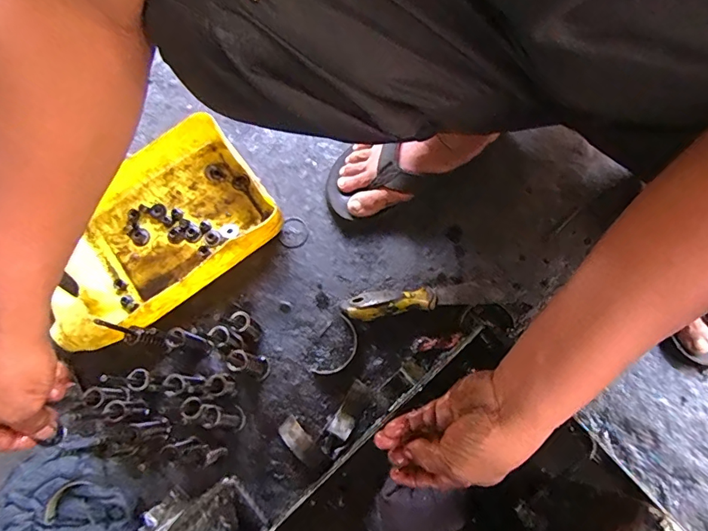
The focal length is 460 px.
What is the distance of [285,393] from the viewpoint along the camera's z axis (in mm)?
535

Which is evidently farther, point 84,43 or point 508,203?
point 508,203

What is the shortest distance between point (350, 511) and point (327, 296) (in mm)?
238

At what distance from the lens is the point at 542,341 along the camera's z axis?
0.999 feet

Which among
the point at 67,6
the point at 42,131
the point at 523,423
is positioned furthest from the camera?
the point at 523,423

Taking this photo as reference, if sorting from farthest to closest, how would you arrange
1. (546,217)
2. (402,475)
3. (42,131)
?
1. (546,217)
2. (402,475)
3. (42,131)

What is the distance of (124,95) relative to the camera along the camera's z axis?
291 millimetres

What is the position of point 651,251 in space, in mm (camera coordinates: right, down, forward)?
(182, -8, 269)

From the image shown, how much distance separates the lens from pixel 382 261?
569mm

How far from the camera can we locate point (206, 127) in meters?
0.600

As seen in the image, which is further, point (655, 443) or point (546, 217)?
point (546, 217)

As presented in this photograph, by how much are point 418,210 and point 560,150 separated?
0.210 meters

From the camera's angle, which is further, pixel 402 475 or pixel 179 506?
pixel 179 506

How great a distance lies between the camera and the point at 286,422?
0.510 metres

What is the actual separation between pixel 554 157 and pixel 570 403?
16.06 inches

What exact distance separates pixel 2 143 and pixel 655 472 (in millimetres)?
642

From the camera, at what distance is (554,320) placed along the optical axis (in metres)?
0.303

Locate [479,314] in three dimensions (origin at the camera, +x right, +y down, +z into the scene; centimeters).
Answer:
(15.1, 5.9, 53.8)

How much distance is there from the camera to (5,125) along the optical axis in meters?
0.261

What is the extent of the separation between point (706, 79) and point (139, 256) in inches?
23.22

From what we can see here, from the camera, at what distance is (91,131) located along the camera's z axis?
0.287m

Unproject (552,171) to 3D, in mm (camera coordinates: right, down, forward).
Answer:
(265, -124, 595)

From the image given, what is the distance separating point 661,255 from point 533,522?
10.96 inches
